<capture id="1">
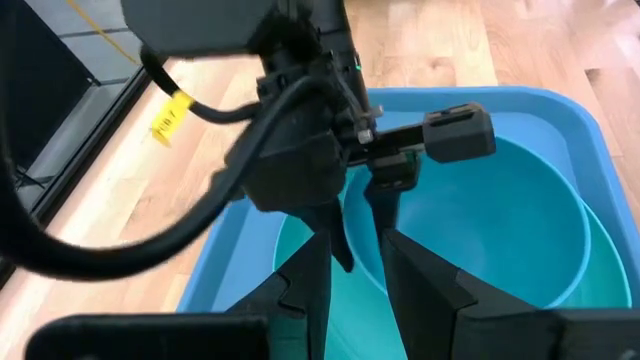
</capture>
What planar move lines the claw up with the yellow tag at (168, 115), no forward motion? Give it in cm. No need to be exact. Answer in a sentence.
It needs 10 cm to the left and 3 cm up.
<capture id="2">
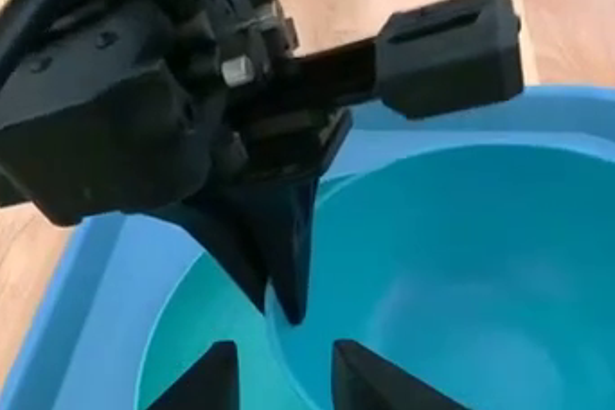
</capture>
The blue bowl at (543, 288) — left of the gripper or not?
no
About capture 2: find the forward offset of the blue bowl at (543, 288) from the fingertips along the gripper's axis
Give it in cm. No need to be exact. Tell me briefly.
Around 12 cm forward.
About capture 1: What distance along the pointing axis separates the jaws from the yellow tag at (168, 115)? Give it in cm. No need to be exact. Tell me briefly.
9 cm more.
